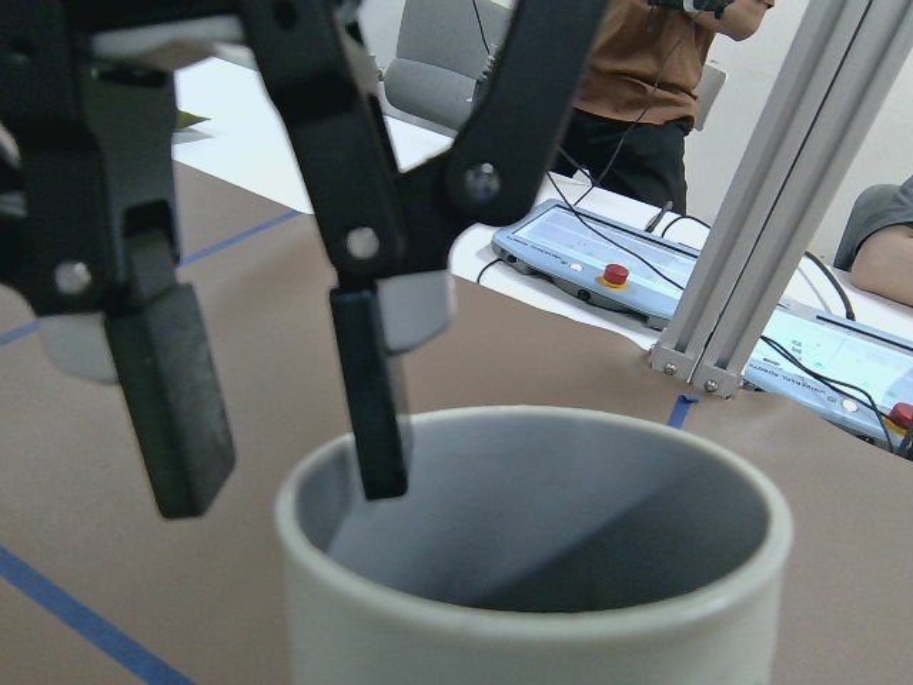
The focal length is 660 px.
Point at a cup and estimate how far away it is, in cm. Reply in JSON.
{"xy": [562, 545], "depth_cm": 15.4}
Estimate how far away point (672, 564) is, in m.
0.138
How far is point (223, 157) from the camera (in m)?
0.940
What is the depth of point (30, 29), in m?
0.090
